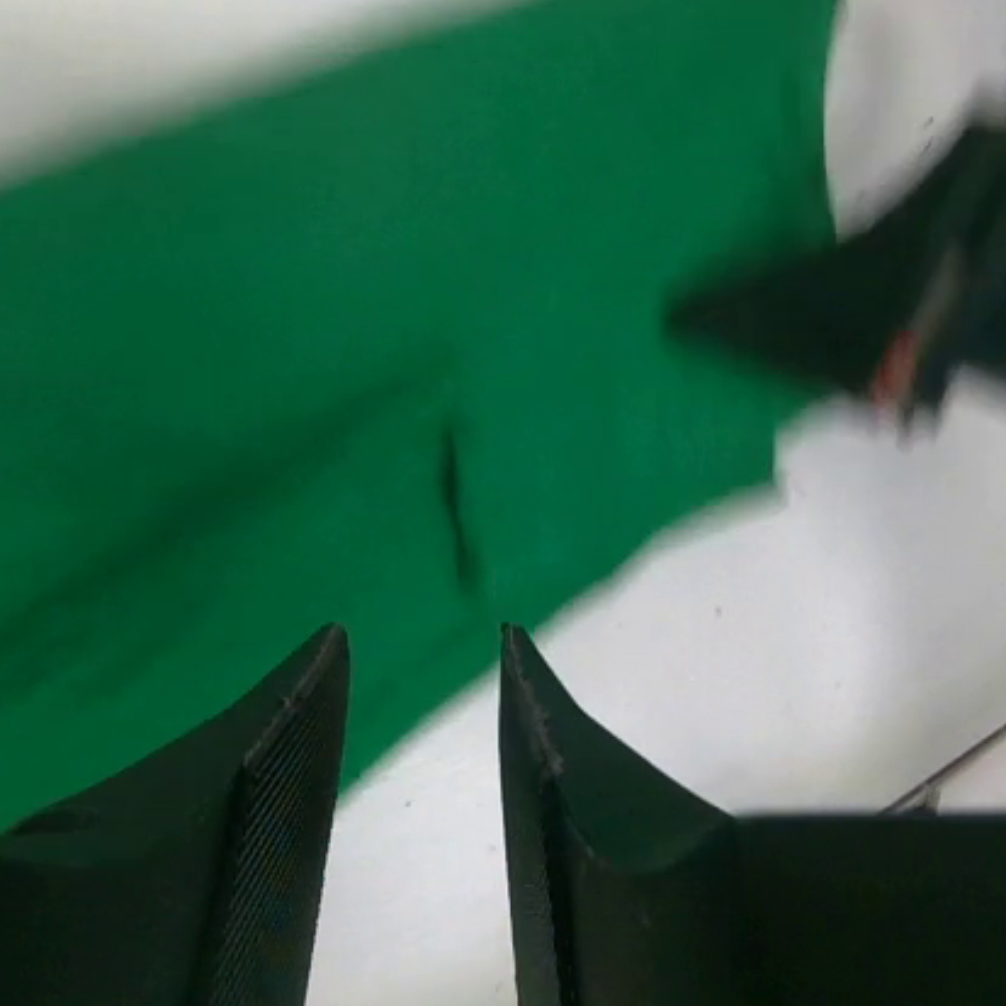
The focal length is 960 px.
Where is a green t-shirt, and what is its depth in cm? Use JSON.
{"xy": [314, 355], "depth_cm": 26.6}
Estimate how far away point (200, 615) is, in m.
0.266
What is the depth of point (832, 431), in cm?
45.5
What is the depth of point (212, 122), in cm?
23.3
